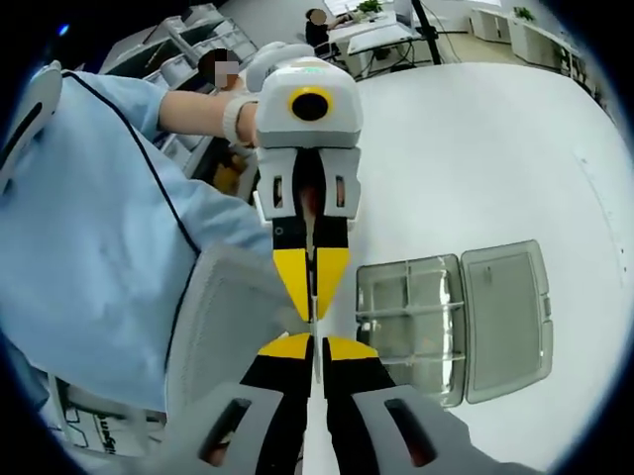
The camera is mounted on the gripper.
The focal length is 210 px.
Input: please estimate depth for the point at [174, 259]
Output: Approx. 19.7 cm
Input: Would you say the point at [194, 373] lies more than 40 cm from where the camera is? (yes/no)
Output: No
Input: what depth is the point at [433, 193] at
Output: Approx. 26.9 cm
